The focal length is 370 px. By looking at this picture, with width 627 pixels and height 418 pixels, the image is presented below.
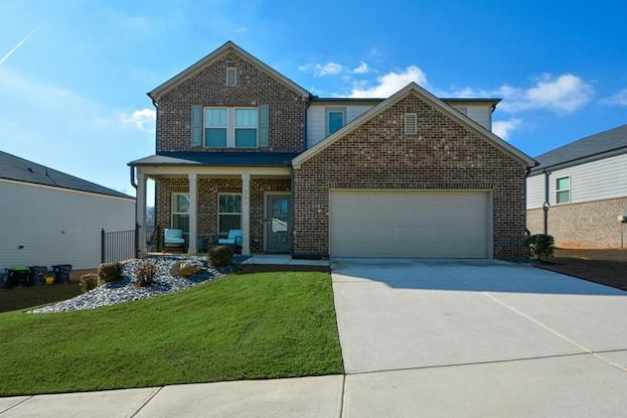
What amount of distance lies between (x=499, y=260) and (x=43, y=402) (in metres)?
11.7

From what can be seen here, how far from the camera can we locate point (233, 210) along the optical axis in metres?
14.5

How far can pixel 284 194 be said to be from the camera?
1425 cm

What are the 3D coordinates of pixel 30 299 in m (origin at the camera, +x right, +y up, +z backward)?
(-8.83, -2.81, -11.63)

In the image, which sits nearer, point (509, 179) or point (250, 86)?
point (509, 179)

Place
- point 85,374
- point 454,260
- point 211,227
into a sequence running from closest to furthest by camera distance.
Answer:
point 85,374 < point 454,260 < point 211,227

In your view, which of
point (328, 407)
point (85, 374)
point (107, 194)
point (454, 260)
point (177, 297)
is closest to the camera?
point (328, 407)

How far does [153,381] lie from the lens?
14.5 ft

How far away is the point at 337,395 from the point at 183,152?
490 inches

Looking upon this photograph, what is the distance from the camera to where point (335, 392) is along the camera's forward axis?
3.97m

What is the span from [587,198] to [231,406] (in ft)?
71.5

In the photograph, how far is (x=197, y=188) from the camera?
13.2 m

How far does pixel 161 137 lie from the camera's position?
14560mm

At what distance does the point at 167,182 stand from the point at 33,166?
29.4 ft

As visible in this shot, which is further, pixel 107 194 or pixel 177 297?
pixel 107 194

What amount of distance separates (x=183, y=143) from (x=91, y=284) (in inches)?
266

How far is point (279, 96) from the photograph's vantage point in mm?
14531

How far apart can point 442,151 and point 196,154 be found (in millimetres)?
8875

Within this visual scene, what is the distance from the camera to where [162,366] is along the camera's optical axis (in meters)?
4.75

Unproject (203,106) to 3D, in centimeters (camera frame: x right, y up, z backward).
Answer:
(-430, 400, -1454)

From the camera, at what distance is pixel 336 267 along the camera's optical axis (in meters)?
10.3

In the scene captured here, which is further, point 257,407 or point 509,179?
point 509,179

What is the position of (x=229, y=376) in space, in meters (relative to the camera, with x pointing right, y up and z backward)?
(-1.01, -2.00, -4.44)
